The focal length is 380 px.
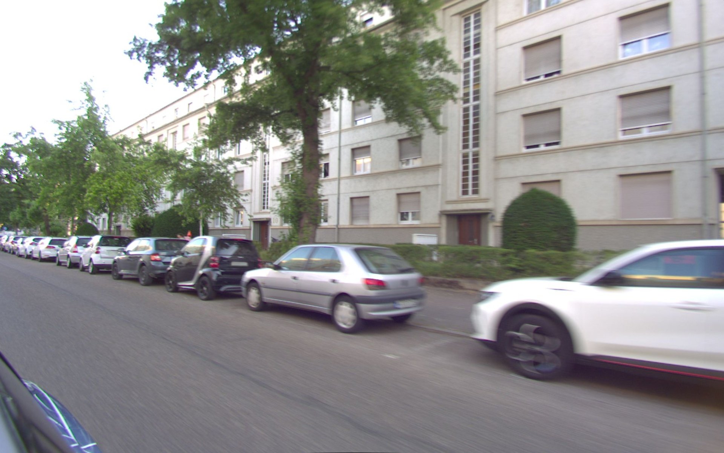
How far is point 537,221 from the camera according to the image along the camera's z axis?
10.5m

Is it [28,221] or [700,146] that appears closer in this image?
[700,146]

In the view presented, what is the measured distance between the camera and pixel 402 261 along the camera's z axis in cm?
651

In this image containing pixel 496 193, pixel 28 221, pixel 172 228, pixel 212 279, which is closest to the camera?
pixel 212 279

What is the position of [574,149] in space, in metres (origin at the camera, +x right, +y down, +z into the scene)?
(8.86, -2.98, 15.31)

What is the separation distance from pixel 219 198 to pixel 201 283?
1219 centimetres

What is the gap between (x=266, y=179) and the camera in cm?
3044

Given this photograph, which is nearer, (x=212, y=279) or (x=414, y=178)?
(x=212, y=279)

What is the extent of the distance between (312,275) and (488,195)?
44.1ft

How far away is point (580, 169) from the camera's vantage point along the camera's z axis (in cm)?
1515

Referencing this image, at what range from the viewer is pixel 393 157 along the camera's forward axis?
21392mm

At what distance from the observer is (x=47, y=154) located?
2868cm

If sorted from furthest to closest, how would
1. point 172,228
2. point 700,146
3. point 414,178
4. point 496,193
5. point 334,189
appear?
point 172,228, point 334,189, point 414,178, point 496,193, point 700,146

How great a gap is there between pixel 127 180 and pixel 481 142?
24.6 metres

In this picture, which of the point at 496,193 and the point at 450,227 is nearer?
the point at 496,193

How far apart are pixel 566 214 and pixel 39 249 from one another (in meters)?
26.8

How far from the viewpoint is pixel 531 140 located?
1665cm

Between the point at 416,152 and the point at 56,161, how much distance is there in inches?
1049

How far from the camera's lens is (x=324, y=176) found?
13.7 m

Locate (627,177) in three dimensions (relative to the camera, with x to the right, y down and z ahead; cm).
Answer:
(1028, -175, 1428)

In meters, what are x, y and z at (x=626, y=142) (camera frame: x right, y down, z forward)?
(10.16, -3.02, 14.15)

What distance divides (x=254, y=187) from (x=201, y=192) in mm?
11466

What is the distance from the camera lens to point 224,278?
888cm
